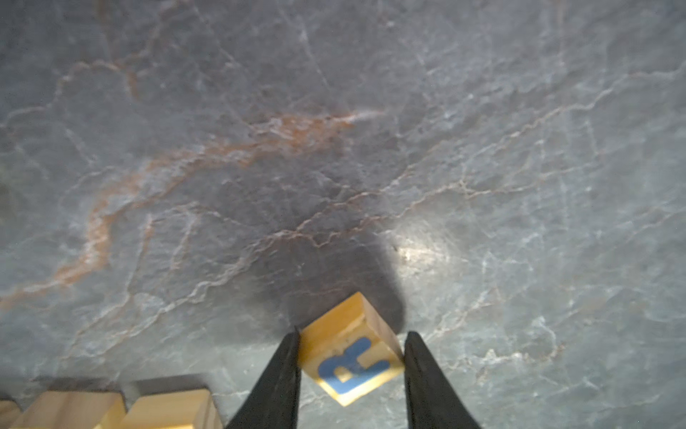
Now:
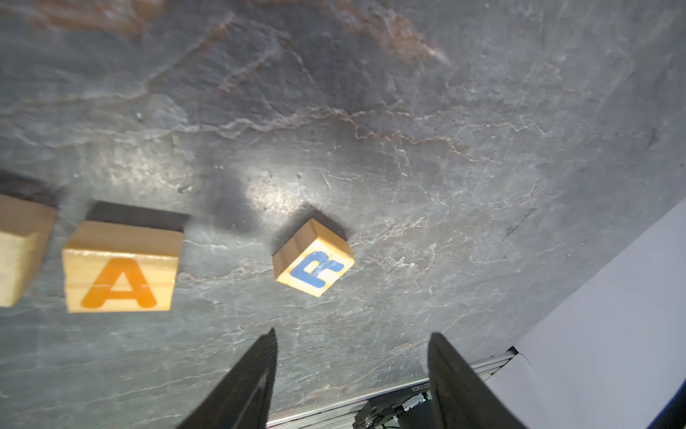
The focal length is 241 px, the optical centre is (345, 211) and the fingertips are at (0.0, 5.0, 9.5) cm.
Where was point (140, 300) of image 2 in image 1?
out of view
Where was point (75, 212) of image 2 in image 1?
[133, 392]
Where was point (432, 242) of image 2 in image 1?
[534, 317]
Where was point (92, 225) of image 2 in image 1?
[141, 402]
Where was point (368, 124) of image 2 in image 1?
[321, 227]
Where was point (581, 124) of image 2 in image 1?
out of view
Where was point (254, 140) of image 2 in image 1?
[220, 294]
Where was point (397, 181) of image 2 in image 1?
[407, 265]
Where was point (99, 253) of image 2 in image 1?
out of view
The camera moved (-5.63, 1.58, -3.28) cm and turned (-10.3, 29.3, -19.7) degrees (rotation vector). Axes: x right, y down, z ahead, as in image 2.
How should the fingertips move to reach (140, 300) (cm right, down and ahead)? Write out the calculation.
Match in image 1: out of view, so can't triangulate
Estimated depth ≈ 9.2 cm
Right of the camera ≈ -7.8 cm
Down from the camera ≈ 3.2 cm
Offset = (right, down, depth) - fingertips = (-7.8, 3.2, 9.2) - (0.0, 5.0, 9.5) = (-7.8, -1.8, -0.3) cm
If I closed now, would that point be between the fingertips? no
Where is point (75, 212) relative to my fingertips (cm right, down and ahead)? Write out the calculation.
Match in image 1: (133, 392)
Lens distortion: small
With the camera's turn undone = (133, 392) rotated by (10.3, -29.3, 19.7) degrees = (-386, 313)
Shift in x = -386 - 75 = -461 px
Pixels from centre = -386 - 345 = -731 px
Depth = (focal length * move right - pixels from centre * move ahead) / shift = (241 * (-5.63) - (-731) * (-3.28)) / (-461) = (-1356.83 - 2397.68) / (-461) = -3754.51 / (-461) = 8.1 cm
Right of the camera = (x - centre x) * depth / focal length = (75 - 345) * 8.1 / 241 = -9.1 cm
Down from the camera = (y - centre y) * depth / focal length = (212 - 211) * 8.1 / 241 = 0.0 cm
Offset = (right, down, depth) - fingertips = (-9.1, 0.0, 8.1) - (0.0, 5.0, 9.5) = (-9.1, -5.0, -1.4) cm
If I closed now, would that point be between the fingertips? no
